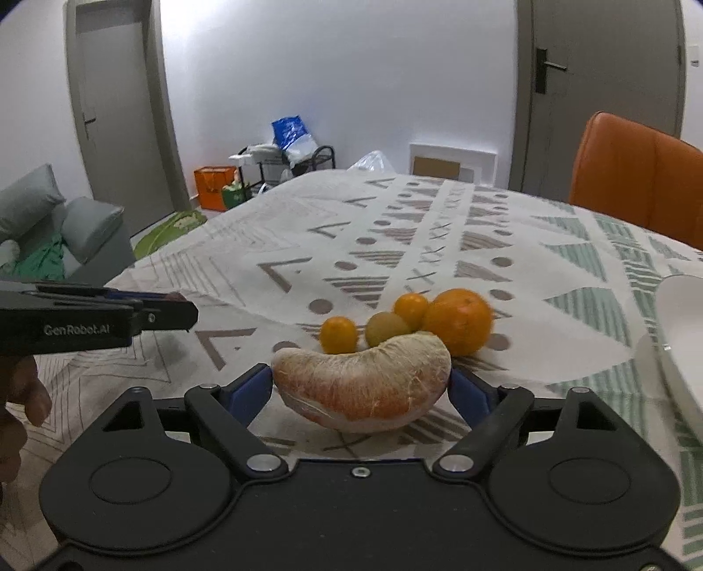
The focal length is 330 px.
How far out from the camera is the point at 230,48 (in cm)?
168.7

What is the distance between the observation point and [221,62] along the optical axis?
177.7cm

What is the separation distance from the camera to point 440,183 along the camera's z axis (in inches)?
17.91

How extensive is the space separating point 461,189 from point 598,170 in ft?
1.104

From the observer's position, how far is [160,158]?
2.180m

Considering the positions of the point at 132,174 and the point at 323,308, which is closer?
the point at 323,308

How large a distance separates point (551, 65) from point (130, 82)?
9.028 feet

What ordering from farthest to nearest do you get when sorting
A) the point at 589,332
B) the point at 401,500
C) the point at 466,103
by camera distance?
the point at 466,103 → the point at 589,332 → the point at 401,500

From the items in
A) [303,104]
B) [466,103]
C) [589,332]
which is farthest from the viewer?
[303,104]

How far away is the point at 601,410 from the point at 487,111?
1661 mm

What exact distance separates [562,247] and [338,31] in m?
1.806

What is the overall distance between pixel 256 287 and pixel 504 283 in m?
0.201

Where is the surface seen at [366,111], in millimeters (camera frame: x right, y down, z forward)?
(26, -988, 1624)

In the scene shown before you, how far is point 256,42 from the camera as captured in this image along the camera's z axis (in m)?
1.603

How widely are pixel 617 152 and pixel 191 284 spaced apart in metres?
0.768

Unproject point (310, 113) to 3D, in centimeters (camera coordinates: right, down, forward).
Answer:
(-31.2, -107.6, 177.1)

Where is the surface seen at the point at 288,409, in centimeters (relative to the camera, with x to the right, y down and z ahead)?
(-4.1, 6.6, 17.0)

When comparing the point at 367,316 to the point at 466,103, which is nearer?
the point at 367,316

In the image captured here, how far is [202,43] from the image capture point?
67.99 inches

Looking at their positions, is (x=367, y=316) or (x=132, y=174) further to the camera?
(x=132, y=174)

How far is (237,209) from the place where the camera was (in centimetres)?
41.9

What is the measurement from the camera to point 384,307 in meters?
0.235

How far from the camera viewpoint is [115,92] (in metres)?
1.560
